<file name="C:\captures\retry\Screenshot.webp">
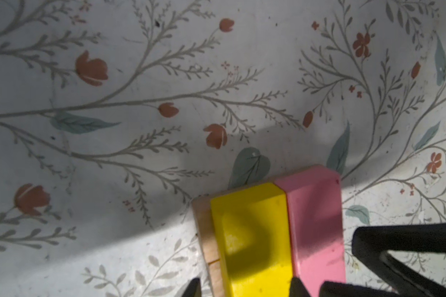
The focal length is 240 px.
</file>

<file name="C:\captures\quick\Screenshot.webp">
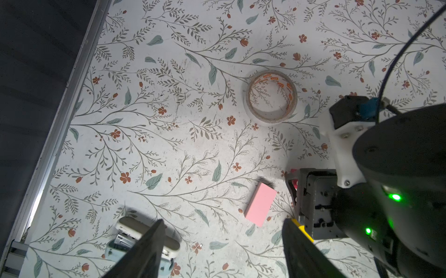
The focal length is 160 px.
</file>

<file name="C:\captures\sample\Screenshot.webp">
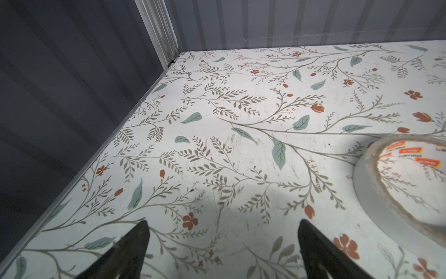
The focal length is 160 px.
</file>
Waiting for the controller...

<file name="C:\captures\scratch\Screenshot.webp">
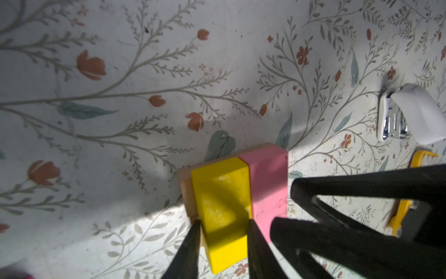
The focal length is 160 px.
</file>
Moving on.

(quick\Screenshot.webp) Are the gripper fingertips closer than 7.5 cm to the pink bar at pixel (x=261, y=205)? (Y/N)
N
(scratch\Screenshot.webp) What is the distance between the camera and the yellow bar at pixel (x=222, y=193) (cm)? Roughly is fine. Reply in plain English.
It's about 8 cm away.
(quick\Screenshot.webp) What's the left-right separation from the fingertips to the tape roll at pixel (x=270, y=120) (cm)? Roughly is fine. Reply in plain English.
Roughly 8 cm right for the tape roll at pixel (x=270, y=120).
